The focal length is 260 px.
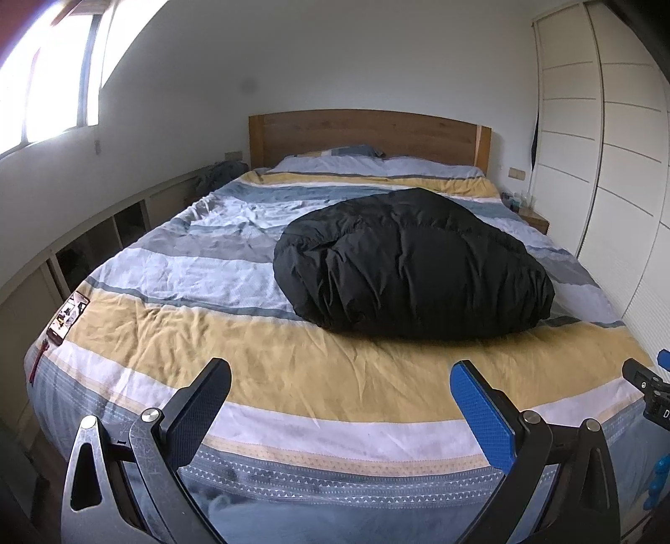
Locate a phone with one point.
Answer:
(67,314)

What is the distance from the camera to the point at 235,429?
10.20 inches

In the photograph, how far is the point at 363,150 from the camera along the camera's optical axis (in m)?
1.633

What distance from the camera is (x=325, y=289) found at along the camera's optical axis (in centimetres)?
37.1

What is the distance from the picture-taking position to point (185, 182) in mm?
1607

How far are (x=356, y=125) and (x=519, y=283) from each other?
1712 millimetres

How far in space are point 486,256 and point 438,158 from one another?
1.621 meters

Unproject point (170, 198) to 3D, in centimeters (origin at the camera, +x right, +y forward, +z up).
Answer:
(-124.2, 150.1, 63.8)

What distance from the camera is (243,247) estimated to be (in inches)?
26.63

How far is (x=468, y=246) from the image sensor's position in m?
0.394

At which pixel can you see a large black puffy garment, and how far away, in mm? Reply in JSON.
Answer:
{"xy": [413, 262], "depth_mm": 366}

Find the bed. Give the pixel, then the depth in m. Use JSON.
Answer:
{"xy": [210, 335], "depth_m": 0.392}

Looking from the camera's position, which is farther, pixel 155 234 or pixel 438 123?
pixel 438 123

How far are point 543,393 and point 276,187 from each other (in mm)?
1450

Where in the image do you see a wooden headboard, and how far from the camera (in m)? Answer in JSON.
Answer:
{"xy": [369, 134], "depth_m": 1.633}

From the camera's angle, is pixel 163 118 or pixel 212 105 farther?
pixel 212 105

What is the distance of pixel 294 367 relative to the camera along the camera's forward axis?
0.353m

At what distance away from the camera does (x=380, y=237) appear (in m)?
0.398

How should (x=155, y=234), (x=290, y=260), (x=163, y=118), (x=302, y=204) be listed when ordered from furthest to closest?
(x=163, y=118) → (x=302, y=204) → (x=155, y=234) → (x=290, y=260)

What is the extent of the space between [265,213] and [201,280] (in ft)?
1.612

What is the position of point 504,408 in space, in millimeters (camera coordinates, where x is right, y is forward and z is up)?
(57, 69, -43)
